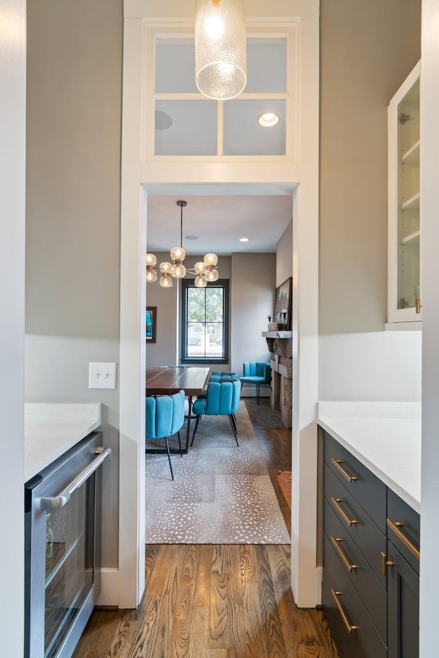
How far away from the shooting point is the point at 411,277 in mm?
1438

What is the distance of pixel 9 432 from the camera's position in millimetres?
520

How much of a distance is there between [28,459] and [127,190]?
1.19 metres

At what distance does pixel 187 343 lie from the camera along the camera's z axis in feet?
23.5

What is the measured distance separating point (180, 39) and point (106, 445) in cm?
199

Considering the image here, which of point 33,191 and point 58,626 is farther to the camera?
point 33,191

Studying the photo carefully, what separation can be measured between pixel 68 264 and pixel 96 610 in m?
1.63

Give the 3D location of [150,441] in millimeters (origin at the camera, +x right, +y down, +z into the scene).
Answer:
(-838, 1363, 3951)

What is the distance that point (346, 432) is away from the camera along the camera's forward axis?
1.33 metres

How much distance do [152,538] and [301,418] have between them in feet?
4.37

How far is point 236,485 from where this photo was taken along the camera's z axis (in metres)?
2.77

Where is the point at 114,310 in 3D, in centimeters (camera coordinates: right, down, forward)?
(-50, -9, 156)

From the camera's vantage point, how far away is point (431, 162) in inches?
21.6

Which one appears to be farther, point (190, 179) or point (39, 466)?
point (190, 179)

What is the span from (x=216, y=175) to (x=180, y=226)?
3.81 metres

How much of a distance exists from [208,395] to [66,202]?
257 cm

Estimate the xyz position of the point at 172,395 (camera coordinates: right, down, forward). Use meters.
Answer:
(-0.43, 0.61, 3.00)

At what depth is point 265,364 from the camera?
6309 mm

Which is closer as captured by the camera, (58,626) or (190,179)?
(58,626)

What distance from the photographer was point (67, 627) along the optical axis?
1168mm

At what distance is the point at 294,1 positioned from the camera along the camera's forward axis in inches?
60.4
